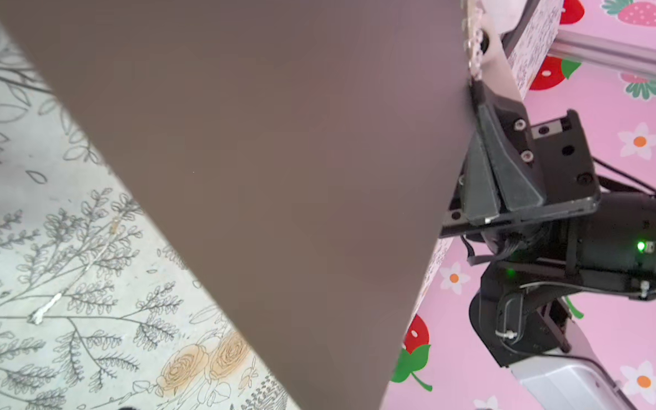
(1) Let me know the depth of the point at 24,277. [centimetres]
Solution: 11.1 centimetres
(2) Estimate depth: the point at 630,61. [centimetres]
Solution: 69.5 centimetres
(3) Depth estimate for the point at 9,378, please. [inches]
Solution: 4.7 inches
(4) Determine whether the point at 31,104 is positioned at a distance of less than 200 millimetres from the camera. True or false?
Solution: true
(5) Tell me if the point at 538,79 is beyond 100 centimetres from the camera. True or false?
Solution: false
